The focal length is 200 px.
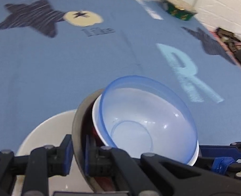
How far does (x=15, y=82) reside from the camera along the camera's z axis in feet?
0.967

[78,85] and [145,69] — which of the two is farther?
[145,69]

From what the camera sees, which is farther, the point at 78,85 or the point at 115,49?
the point at 115,49

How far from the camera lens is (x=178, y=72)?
45.7 cm

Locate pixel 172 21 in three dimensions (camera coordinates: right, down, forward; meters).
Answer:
(0.206, -0.289, 0.695)

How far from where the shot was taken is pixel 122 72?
392 mm

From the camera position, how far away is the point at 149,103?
193 mm

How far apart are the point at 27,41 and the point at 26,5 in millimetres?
201

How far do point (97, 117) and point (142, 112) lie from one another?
0.055 meters

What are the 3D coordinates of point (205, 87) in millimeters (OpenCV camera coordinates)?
(212, -24, 455)

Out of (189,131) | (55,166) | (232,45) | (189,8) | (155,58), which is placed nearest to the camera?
(55,166)

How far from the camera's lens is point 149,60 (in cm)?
45.3

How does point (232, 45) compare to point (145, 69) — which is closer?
point (145, 69)

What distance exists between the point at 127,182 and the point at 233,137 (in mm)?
394

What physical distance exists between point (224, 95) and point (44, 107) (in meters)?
0.430

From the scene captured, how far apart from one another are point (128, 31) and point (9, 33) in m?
0.310

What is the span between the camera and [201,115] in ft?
1.254

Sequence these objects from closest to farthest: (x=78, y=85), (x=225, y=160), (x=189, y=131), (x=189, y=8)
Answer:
(x=225, y=160) < (x=189, y=131) < (x=78, y=85) < (x=189, y=8)

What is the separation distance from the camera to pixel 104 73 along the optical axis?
1.230 ft

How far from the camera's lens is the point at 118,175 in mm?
82

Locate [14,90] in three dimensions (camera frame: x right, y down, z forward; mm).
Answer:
(-170, -11, 283)

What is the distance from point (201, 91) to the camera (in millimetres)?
439

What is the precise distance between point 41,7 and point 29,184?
55.8cm
